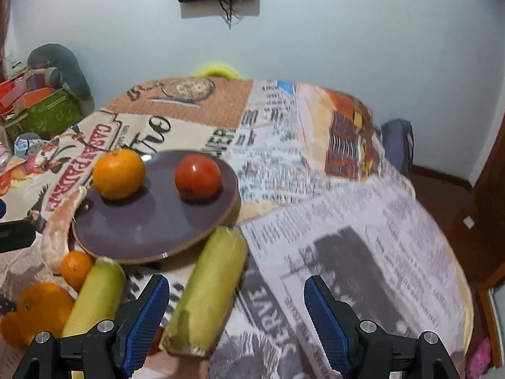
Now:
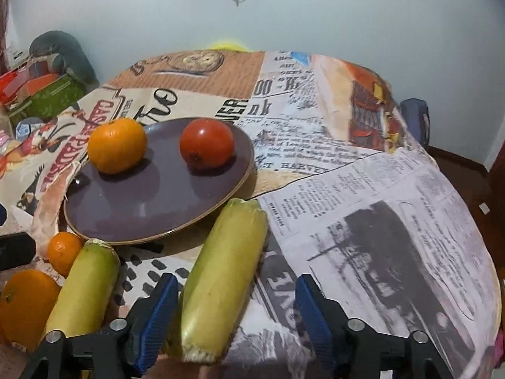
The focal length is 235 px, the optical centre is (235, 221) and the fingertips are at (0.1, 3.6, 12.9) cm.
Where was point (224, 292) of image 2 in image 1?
[212, 302]
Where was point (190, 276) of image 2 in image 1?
[185, 290]
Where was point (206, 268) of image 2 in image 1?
[198, 285]
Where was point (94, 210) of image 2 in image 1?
[99, 231]
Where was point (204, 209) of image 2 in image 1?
[195, 235]
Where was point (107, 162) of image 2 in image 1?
[111, 190]
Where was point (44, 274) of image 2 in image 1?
[60, 288]
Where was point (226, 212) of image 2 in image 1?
[214, 239]
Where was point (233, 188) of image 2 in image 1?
[220, 217]
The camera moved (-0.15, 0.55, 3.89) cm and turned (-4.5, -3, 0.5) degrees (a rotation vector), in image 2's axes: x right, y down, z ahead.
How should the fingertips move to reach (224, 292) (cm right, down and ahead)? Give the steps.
Match in image 1: (212, 302)
Lens distortion: too large to triangulate
Depth by eye ≈ 12.3 cm
Right of the camera ≈ -0.6 cm
Down from the camera ≈ 3.9 cm
Offset = (right, down, depth) − fingertips = (-0.6, 3.9, 12.3) − (0.1, 3.6, 12.9) = (-0.7, 0.3, -0.6) cm
Between the fingers? yes
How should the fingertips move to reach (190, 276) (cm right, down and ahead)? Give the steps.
Match in image 1: (185, 290)
Lens distortion: small
Without the rotation = (185, 290) rotated by (4.5, 3, -0.5) degrees = (199, 270)
Disparity in x = 199 − 190 = 9 px, too small to triangulate
Depth by eye ≈ 13.3 cm
Right of the camera = (x − centre x) × depth / focal length = (190 − 235) × 13.3 / 235 = -2.5 cm
Down from the camera = (y − centre y) × depth / focal length = (276 − 221) × 13.3 / 235 = 3.1 cm
Offset = (right, down, depth) − fingertips = (-2.5, 3.1, 13.3) − (0.1, 3.6, 12.9) = (-2.6, -0.5, 0.4) cm
Between the fingers? maybe
